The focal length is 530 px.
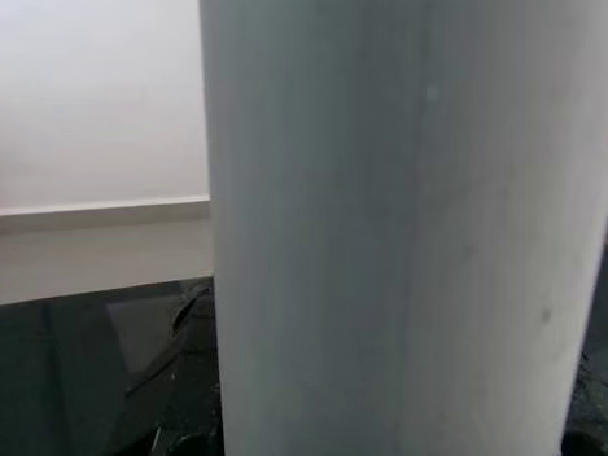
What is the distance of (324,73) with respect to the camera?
46 millimetres

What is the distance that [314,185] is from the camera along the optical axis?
50mm

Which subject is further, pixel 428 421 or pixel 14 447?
pixel 14 447

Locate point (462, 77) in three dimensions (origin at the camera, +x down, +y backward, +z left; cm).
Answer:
(-1.3, -4.5, -1.4)

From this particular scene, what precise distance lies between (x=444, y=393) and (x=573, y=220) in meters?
0.022

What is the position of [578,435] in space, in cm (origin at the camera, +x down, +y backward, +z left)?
(2.5, -6.4, -3.3)

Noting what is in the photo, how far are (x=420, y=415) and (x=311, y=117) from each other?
0.033 metres

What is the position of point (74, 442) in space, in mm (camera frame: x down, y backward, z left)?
(109, -267, 117)

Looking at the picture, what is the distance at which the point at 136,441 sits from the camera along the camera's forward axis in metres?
0.062

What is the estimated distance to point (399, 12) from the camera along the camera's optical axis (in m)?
0.044

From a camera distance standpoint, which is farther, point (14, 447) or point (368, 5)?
point (14, 447)

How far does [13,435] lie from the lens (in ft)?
0.858

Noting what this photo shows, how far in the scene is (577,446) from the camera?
6.4cm

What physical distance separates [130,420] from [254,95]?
0.142 ft

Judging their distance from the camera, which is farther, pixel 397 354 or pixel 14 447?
pixel 14 447

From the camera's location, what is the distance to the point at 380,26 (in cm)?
4.4

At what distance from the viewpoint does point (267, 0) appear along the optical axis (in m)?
0.047

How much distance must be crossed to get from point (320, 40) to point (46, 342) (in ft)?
1.042

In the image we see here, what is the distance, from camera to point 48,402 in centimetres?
28.1
